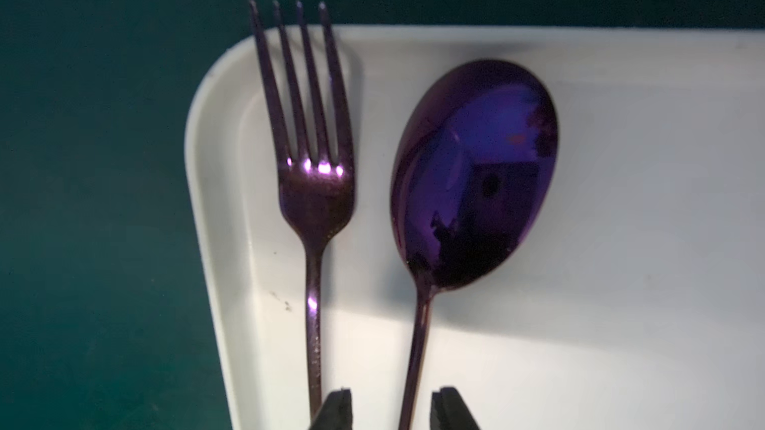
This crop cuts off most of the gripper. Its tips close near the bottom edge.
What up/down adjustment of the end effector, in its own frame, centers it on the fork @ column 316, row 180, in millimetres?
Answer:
Go 55 mm up.
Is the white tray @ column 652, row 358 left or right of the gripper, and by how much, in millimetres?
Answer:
Looks like 82 mm right.
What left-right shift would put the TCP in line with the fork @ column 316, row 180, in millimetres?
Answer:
Approximately 25 mm left.
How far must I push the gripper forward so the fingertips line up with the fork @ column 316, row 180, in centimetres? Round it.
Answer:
3 cm in the pointing direction.
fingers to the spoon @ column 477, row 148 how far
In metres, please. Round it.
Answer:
Around 0.07 m, I'd say.
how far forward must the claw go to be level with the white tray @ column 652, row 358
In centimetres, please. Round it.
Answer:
Still 2 cm.
